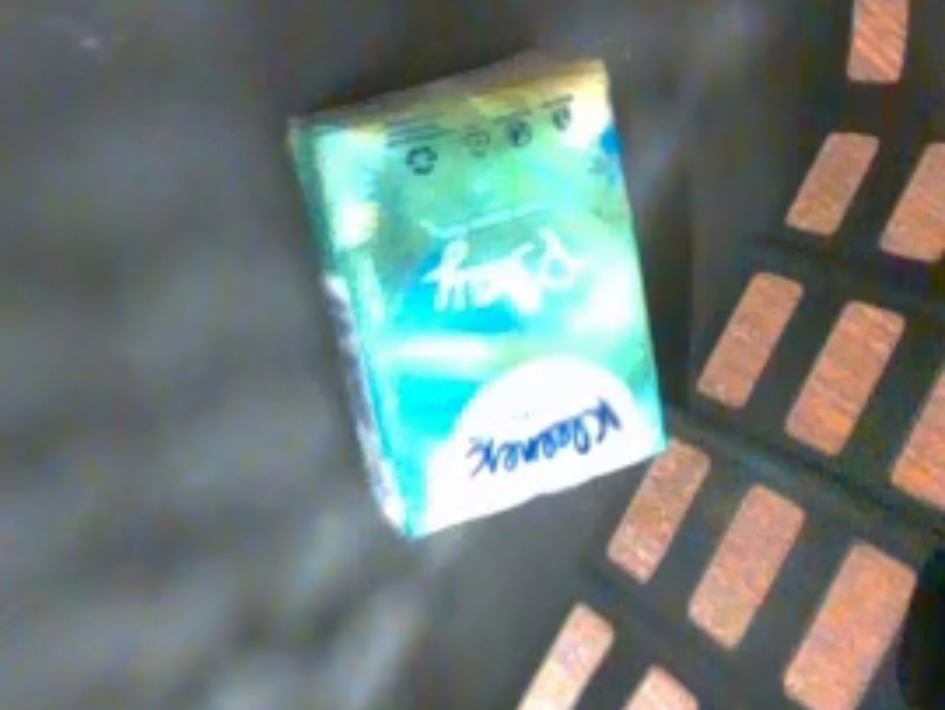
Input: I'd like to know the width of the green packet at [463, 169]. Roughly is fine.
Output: approximately 53 millimeters
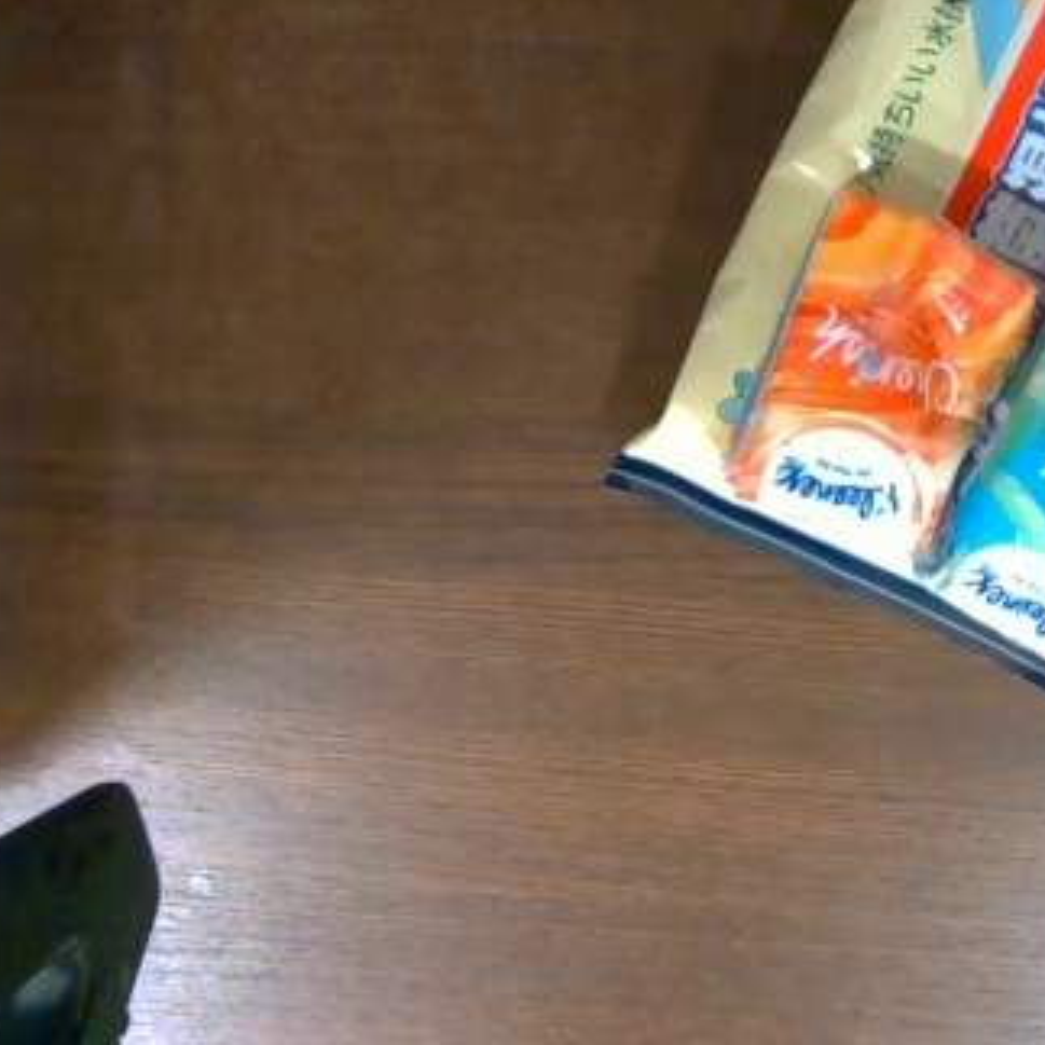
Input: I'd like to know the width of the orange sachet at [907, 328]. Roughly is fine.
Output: approximately 51 millimeters
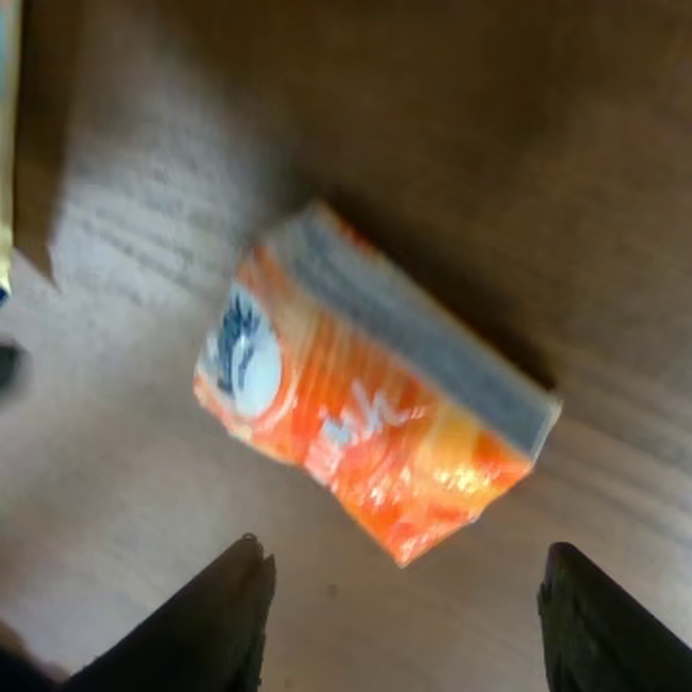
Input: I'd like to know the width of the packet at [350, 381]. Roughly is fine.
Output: approximately 47 millimeters
